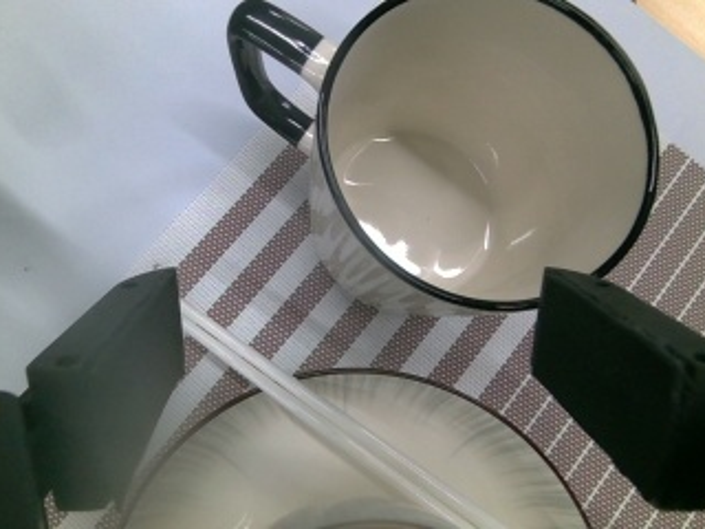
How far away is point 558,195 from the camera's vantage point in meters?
0.171

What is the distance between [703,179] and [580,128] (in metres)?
0.131

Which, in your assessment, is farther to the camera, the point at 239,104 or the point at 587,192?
the point at 239,104

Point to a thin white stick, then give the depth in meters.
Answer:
[324, 419], 0.168 meters

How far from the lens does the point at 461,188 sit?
22.5cm

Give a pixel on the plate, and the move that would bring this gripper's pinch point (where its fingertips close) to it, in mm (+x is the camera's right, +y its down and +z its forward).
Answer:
(214,468), offset (-54, 73, 70)

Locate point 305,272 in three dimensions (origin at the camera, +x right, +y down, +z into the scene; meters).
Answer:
(-0.021, 0.003, 0.211)

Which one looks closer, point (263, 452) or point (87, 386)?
point (87, 386)

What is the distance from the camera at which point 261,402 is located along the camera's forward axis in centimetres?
17.7

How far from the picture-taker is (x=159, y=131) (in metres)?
0.212

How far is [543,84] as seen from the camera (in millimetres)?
155

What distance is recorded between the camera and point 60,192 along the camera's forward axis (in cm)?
20.3

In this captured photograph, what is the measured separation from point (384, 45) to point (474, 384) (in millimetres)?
144

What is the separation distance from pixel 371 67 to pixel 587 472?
191 millimetres

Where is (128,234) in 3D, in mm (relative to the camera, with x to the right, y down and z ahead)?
(-99, -13, 204)

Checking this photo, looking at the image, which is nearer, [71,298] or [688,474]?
[688,474]

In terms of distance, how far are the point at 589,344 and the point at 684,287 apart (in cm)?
18.6

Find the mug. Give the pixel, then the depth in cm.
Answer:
(490, 153), 21.2 cm

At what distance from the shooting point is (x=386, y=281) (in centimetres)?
13.6

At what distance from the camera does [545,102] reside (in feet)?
0.527
